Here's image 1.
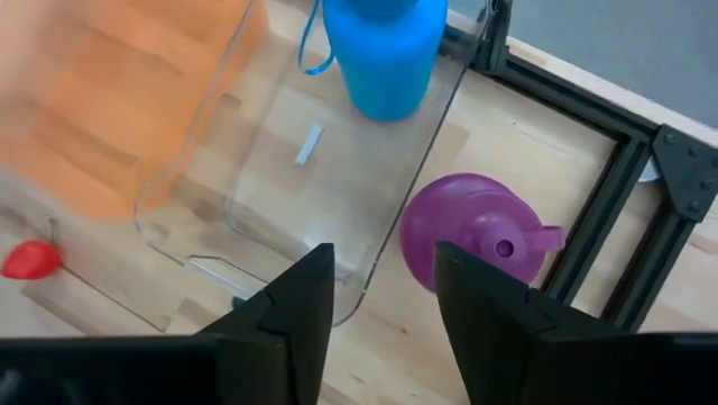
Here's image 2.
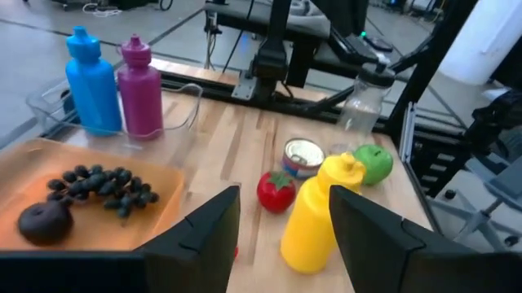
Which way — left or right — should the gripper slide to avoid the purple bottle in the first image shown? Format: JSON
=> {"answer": "left"}
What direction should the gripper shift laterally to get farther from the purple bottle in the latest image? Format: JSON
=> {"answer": "right"}
